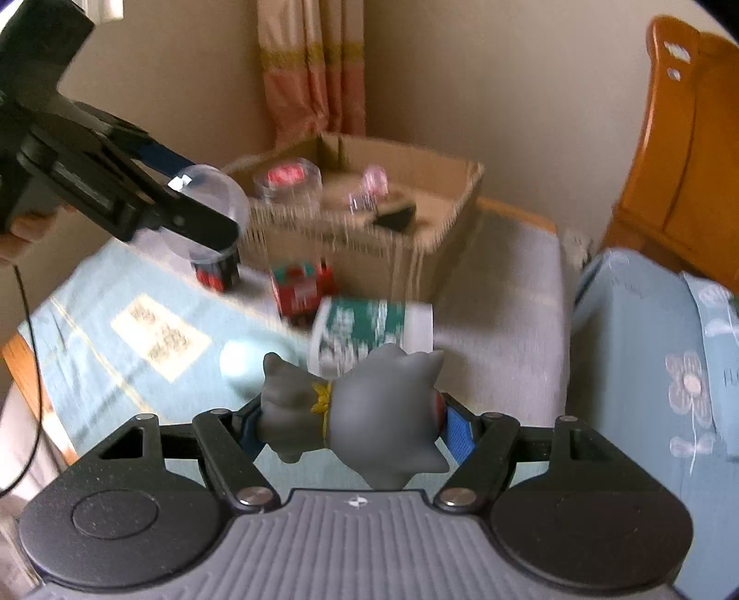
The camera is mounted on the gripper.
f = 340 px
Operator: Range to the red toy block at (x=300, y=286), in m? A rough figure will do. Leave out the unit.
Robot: 0.26
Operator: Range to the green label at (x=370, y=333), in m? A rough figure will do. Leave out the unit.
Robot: 0.23
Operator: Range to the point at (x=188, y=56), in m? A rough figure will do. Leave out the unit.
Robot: 0.51
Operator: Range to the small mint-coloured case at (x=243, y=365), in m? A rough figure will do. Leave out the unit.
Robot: 0.24
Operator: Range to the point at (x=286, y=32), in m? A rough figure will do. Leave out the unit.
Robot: 0.54
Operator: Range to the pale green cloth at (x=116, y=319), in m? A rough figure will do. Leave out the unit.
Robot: 0.29
